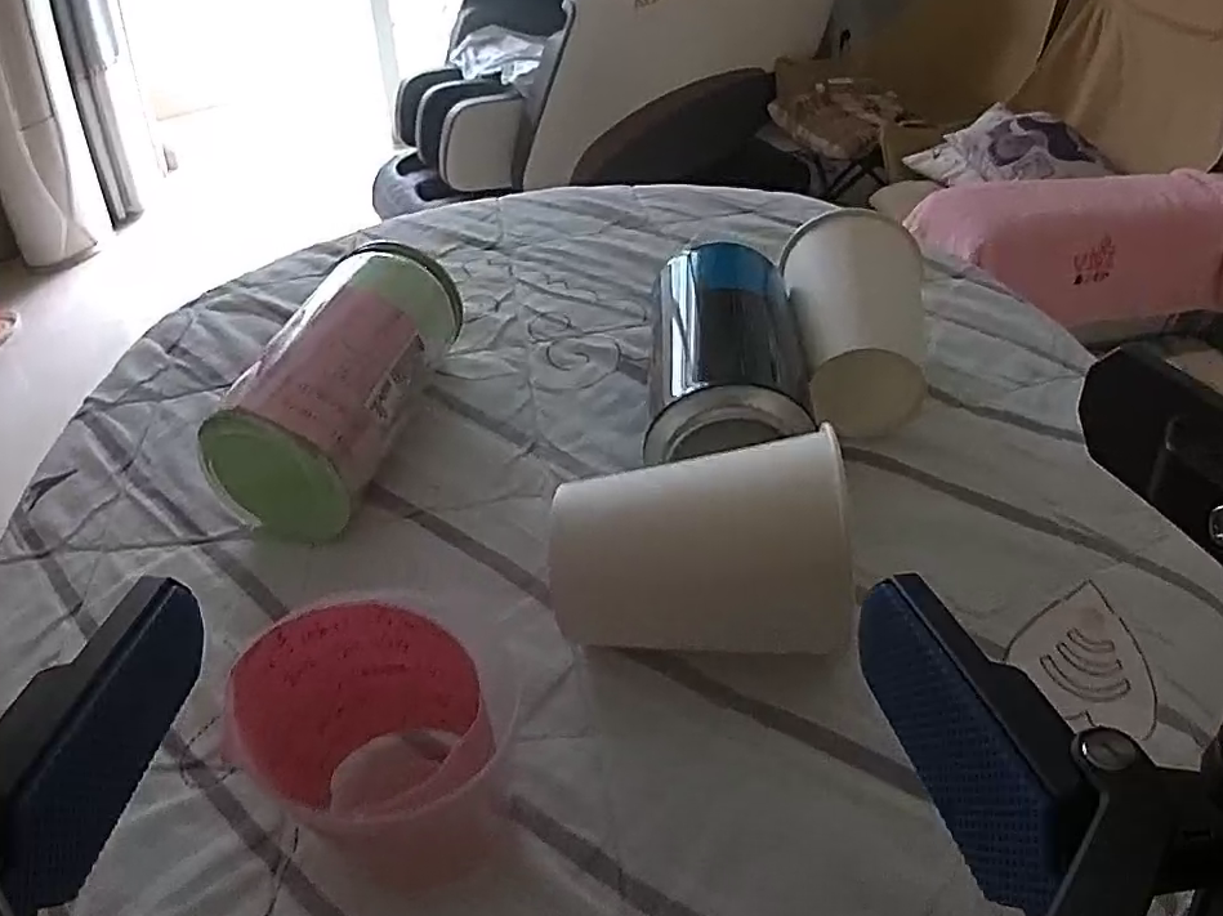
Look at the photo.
- Taking x to grow rightward, would the offset dx = x_centre - x_object for the pink-and-green canister be positive or negative?
- positive
- When adding a border on one side to centre the pink cup, which side is left without a border, left or right?
- right
- If you convert top-origin pixel y to y-up coordinates using y' = height - y, which has the smaller y', the pink-and-green canister or the pink cup?
- the pink cup
